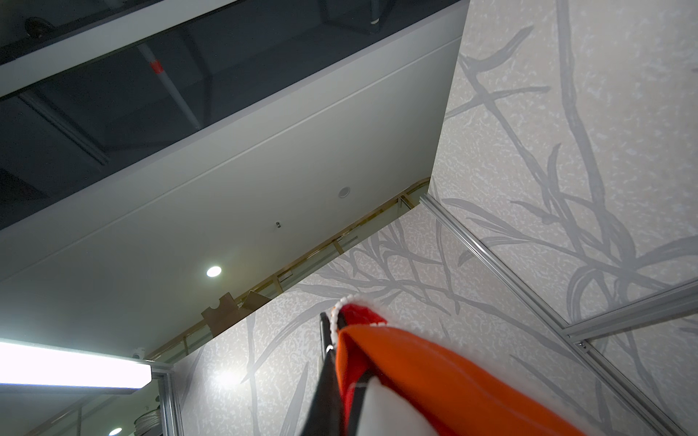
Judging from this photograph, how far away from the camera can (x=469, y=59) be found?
54.2 cm

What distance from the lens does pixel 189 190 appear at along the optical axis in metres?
1.612

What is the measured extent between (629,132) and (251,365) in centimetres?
97.5

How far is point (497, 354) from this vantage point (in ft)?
2.193

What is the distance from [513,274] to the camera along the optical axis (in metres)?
0.739

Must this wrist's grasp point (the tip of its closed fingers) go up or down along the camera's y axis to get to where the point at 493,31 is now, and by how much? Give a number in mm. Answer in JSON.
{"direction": "up", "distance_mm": 392}

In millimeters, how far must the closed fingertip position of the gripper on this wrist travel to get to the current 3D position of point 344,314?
36

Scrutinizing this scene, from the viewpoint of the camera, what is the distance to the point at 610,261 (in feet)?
1.613

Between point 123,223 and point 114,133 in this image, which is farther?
point 114,133

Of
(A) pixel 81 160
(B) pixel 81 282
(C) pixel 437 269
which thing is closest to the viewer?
(C) pixel 437 269

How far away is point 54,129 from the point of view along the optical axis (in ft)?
4.358

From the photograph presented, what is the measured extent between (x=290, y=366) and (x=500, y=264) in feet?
2.307

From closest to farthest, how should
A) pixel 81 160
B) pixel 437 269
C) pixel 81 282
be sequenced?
pixel 437 269 < pixel 81 160 < pixel 81 282

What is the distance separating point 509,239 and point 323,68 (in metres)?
1.553

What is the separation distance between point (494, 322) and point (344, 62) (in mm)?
1648

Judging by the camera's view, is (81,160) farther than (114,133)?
No

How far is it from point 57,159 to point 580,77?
226.8cm

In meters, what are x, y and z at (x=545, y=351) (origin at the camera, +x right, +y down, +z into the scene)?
(0.547, 0.329, 0.654)

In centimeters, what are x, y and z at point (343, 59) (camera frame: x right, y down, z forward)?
(1.8, -103.8, 169.8)

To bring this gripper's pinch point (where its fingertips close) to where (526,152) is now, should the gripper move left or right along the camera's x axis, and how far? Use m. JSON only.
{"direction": "right", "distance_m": 0.408}

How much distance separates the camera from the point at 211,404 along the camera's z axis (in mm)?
713

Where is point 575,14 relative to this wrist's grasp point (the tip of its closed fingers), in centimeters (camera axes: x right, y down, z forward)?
(35.7, -34.2, 27.8)

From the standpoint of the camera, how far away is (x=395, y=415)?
6.5 centimetres

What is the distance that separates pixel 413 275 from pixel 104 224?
179.3 centimetres

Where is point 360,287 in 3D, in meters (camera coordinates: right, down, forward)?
(0.065, 0.211, 0.820)

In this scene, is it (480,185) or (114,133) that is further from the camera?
(114,133)

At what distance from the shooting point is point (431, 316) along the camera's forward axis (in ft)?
2.438
